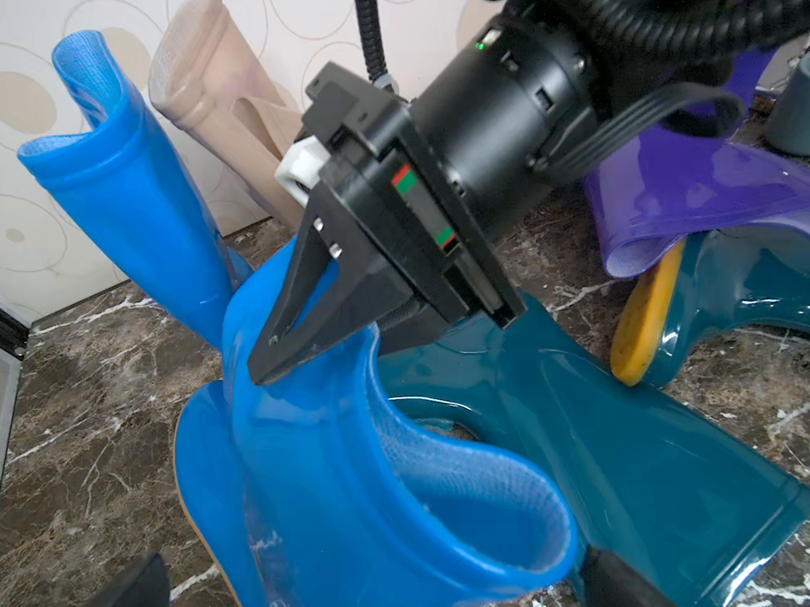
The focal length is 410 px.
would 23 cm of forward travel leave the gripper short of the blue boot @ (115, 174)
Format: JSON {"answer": false}
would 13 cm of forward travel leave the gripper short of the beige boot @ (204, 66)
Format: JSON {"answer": true}
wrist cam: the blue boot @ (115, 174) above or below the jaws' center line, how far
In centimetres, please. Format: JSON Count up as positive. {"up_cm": 6.4}
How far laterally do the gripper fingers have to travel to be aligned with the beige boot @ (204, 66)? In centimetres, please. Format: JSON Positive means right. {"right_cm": -12.6}
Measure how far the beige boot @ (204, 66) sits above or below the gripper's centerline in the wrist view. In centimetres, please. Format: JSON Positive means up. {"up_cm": 12.0}
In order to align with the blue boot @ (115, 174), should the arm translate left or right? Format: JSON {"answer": "left"}
